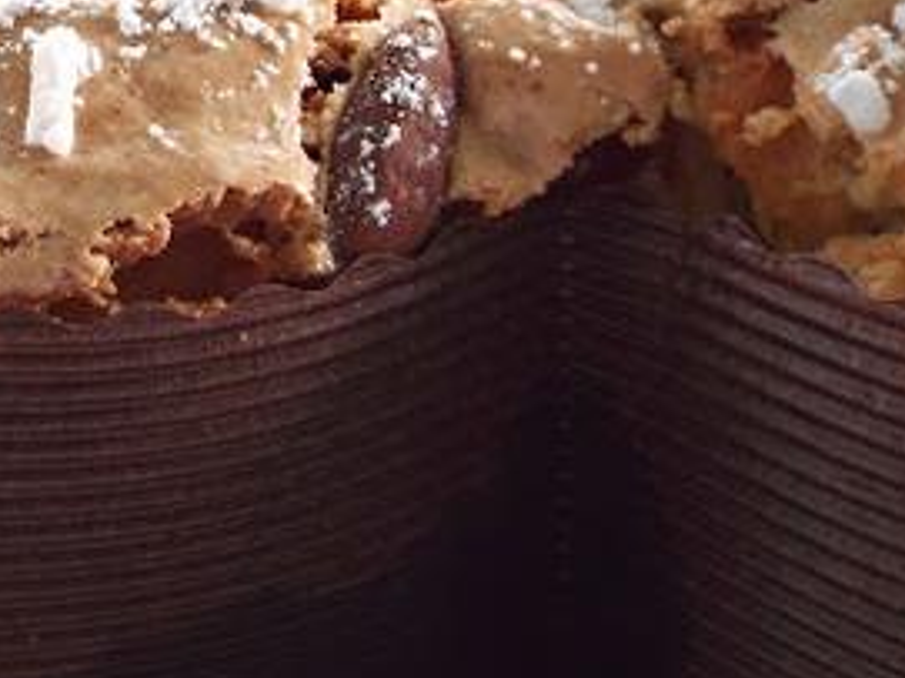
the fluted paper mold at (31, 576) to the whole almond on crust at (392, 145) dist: 53 mm
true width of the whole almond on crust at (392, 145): 11 mm
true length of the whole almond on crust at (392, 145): 23 mm
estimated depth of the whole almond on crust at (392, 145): 352 mm
